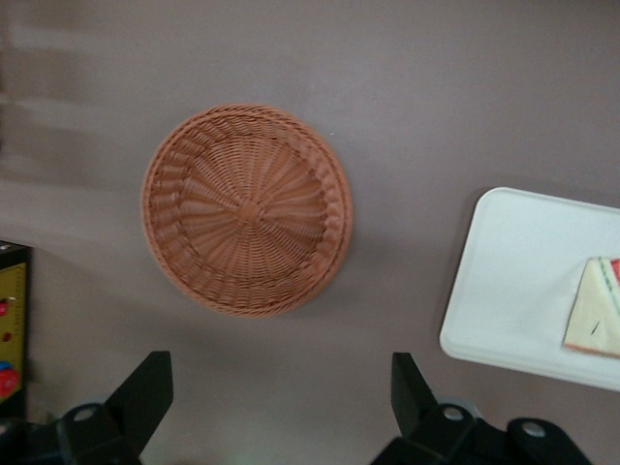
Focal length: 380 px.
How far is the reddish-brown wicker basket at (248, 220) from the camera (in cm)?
52.0
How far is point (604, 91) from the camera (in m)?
0.497
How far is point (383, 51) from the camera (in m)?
0.508
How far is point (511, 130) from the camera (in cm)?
51.5
